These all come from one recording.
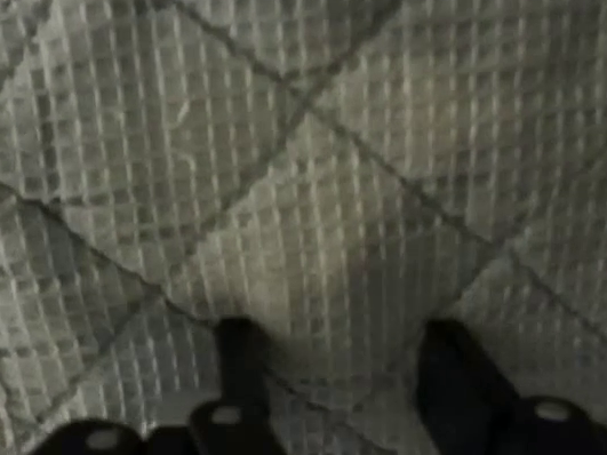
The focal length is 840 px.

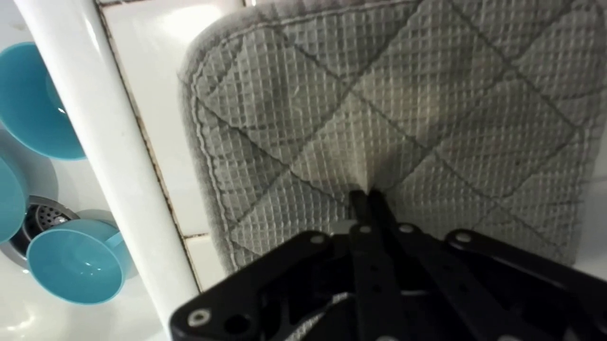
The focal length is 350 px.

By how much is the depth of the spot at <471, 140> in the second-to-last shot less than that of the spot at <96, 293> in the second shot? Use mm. 250 mm
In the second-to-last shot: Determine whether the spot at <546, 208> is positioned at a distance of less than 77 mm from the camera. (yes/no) no
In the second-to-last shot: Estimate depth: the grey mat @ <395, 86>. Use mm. 143 mm
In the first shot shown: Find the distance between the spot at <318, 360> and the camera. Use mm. 162 mm
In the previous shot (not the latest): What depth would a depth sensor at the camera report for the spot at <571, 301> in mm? 163 mm
